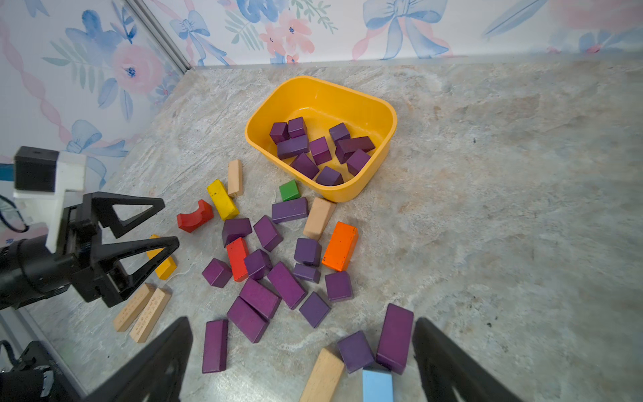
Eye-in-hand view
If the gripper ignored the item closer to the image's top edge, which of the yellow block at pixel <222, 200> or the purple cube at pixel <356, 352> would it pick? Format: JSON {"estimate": "the purple cube"}
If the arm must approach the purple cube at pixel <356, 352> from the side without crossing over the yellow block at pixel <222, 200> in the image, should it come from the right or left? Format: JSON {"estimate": "right"}
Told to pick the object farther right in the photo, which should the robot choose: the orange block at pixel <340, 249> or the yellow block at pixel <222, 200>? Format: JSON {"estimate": "the orange block"}
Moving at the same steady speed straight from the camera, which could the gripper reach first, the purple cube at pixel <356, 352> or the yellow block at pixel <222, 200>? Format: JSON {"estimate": "the purple cube"}
